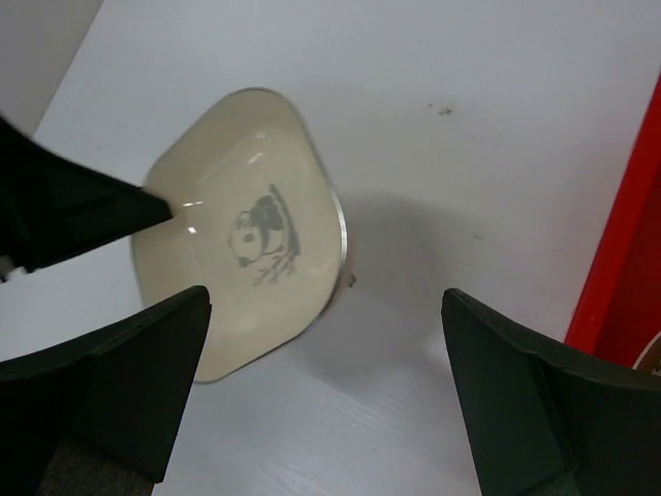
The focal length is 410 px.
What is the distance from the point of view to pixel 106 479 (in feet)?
0.282

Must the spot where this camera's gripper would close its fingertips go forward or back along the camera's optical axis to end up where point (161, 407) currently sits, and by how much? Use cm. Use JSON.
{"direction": "back", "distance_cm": 3.9}

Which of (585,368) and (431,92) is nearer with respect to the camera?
(585,368)

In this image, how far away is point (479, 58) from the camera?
1.171 feet

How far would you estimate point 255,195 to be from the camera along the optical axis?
0.247 m

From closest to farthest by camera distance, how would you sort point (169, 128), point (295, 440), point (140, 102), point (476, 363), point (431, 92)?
point (476, 363) < point (295, 440) < point (431, 92) < point (169, 128) < point (140, 102)

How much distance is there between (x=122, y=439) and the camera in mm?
91

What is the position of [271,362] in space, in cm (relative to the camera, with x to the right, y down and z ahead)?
(-6.0, 10.3, 35.7)

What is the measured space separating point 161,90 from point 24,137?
1.104 feet

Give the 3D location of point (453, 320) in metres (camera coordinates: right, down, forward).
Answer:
(0.038, 0.025, 0.133)

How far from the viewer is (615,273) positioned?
0.212 m

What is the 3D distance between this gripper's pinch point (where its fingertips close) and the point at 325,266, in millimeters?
65

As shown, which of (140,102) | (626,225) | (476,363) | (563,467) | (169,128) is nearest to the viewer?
(563,467)

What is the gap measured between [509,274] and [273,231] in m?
0.181

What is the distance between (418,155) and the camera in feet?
1.164

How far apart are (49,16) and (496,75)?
2.006 feet

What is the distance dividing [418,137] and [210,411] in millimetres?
310

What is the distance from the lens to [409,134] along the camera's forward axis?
364 millimetres

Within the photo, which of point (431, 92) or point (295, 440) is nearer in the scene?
point (295, 440)

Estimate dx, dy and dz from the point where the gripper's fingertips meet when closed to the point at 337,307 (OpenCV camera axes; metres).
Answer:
(0.004, 0.034, 0.198)

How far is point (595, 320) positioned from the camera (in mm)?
210

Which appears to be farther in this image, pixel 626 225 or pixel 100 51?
pixel 100 51

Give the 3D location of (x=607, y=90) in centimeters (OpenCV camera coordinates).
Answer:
(20.8, -12.0, 31.0)

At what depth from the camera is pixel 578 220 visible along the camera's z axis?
29.5cm

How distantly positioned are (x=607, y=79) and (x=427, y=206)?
169 millimetres

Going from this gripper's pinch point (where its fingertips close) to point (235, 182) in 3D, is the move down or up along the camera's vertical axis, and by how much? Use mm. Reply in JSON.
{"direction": "up", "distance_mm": 58}

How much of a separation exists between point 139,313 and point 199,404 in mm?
299
